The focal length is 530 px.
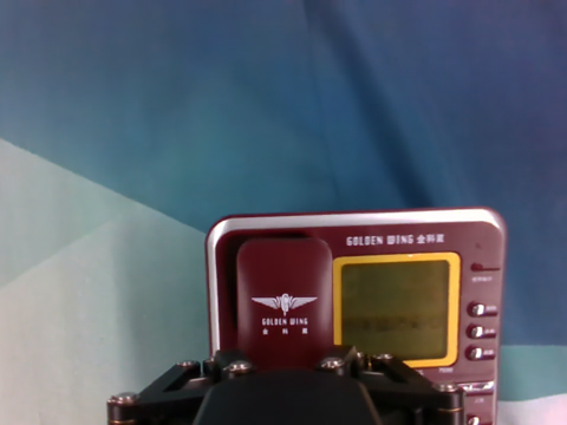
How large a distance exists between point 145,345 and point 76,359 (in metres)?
0.044

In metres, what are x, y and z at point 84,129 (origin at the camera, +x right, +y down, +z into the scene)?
(-0.129, -0.054, 0.348)

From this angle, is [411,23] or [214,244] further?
[411,23]

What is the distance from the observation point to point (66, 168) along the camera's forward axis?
346 millimetres

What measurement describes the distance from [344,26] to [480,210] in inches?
6.28

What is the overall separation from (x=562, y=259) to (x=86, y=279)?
1.056 feet

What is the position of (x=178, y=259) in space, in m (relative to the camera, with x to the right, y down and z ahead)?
(-0.068, 0.030, 0.348)

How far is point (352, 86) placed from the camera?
0.364 meters

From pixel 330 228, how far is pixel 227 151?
0.105 meters

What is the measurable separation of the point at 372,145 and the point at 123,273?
185 millimetres

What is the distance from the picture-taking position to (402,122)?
0.366m

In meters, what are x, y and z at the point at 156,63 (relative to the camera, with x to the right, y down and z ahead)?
(-0.083, -0.098, 0.354)

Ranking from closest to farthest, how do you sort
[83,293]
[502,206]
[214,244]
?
[214,244], [83,293], [502,206]

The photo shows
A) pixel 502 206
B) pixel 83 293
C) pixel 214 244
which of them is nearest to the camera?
pixel 214 244

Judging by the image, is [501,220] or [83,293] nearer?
[501,220]

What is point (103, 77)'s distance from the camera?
35.1 centimetres

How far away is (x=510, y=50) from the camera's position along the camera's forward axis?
37.6 centimetres

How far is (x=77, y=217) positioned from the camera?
1.130ft

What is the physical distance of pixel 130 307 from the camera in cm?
34.4

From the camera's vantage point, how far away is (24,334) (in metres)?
0.337

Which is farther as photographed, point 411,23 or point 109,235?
point 411,23

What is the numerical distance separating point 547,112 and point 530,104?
0.013 meters

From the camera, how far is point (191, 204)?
0.351 meters
